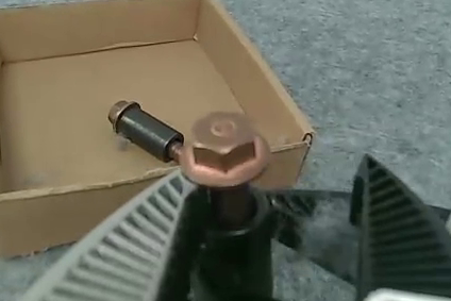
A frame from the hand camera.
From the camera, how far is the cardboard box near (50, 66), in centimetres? 35.1 cm
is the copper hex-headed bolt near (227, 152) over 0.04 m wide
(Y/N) N
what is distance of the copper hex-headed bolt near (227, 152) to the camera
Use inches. 4.4 in
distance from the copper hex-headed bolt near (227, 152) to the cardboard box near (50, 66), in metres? 0.283 m
